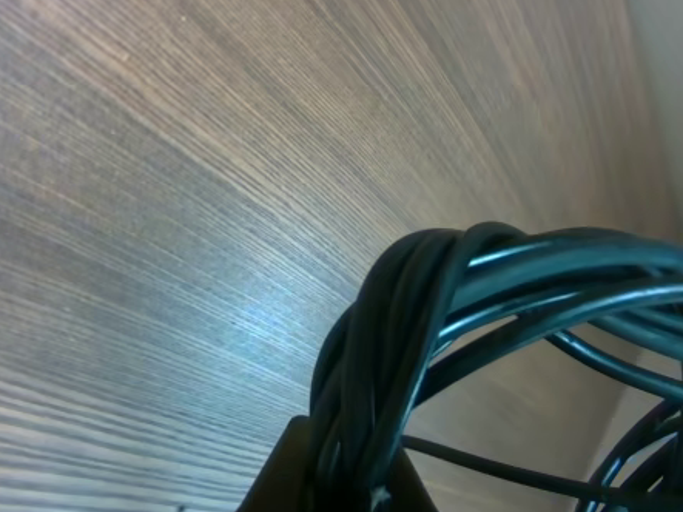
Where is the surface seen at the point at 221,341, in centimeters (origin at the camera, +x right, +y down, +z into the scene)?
(-6.8, 4.9, 28.3)

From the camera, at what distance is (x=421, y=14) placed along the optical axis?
322mm

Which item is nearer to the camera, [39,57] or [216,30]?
[39,57]

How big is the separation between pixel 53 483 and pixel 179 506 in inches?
3.12

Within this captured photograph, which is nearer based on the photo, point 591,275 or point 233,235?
point 591,275

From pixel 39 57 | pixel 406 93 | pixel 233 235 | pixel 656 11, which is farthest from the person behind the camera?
pixel 656 11

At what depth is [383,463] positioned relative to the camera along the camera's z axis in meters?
0.07

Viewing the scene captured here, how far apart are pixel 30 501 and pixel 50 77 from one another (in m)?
0.20

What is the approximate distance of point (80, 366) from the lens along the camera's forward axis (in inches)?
9.23

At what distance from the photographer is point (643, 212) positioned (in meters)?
0.68

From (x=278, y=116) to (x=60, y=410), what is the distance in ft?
0.60

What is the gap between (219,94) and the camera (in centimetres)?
24.7

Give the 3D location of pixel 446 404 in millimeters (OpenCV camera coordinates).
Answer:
(98, 139, 464)

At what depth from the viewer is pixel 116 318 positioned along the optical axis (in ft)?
0.79

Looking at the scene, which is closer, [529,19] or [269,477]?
[269,477]

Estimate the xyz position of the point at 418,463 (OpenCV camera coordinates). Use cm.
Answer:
(7.2, 19.3, 46.1)

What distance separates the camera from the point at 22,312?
0.699 feet

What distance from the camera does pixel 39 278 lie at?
21.4 centimetres

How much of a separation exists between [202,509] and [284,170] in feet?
0.70

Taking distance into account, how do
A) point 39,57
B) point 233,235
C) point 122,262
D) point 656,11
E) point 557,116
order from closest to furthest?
point 39,57, point 122,262, point 233,235, point 557,116, point 656,11

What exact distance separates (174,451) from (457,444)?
12.27 inches

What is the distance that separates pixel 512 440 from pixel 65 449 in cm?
50.0

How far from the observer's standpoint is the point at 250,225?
27.7 cm
